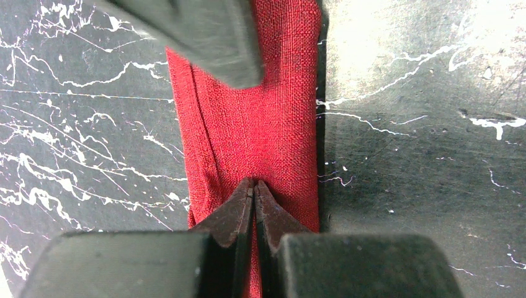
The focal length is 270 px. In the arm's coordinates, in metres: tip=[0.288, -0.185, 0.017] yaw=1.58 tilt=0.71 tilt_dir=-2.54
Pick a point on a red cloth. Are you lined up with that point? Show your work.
Red cloth: at (249, 127)
Going straight down, the gripper lands at: (260, 178)
Offset right in the image ≈ -0.001 m
Offset up in the image ≈ 0.032 m
Image right, in the arm's axes = (cos(yaw), sin(yaw)) = (cos(1.58), sin(1.58)) = (-0.009, 1.000)
Image up, in the arm's axes = (-sin(yaw), cos(yaw)) = (-1.000, -0.009)
Move = offset right × image right + offset up × image up = -0.001 × (-0.009, 1.000) + 0.032 × (-1.000, -0.009) = (-0.032, -0.001) m
Target = tip + move = (0.288, -0.185) + (-0.032, -0.001) = (0.256, -0.186) m
Length of the move = √((-0.032)² + (-0.001)²) = 0.032 m
Lined up (within 0.02 m)? 0.032 ≥ 0.02, so no
